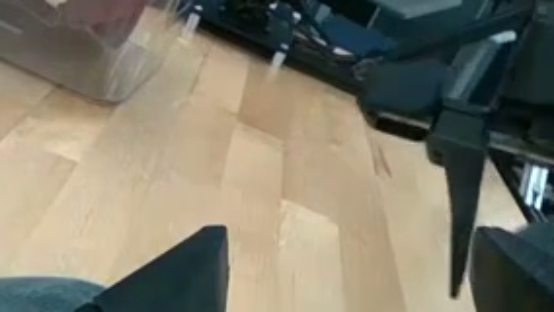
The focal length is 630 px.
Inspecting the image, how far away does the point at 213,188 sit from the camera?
18.34 inches

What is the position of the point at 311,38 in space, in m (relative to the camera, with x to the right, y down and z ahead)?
(0.044, -0.153, 0.817)

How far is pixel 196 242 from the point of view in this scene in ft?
0.31

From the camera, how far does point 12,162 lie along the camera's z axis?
39.1cm

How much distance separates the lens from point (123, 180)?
1.400ft

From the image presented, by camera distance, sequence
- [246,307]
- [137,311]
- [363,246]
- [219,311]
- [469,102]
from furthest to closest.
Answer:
[363,246], [246,307], [469,102], [219,311], [137,311]

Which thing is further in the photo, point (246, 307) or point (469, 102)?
point (246, 307)

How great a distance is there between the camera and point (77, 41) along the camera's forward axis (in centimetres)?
47.9

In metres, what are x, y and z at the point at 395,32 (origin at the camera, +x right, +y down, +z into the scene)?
(0.213, -0.224, 1.136)

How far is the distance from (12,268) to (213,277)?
263mm

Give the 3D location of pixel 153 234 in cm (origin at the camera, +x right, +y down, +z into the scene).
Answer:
(-7.7, 4.9, 39.1)

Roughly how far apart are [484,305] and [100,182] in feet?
1.15

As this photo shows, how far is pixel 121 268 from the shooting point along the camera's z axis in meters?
0.35

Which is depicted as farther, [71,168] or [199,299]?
[71,168]

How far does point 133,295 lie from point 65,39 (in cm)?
44.2

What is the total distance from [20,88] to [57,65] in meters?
0.04

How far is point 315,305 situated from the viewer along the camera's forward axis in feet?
1.31

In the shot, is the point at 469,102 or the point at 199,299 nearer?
the point at 199,299

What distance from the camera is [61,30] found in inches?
18.75

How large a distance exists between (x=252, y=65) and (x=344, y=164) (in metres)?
0.20

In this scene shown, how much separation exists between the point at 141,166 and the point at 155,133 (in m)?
0.05

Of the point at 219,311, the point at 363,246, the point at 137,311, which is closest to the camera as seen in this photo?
the point at 137,311

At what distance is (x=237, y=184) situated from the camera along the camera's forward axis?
0.48m
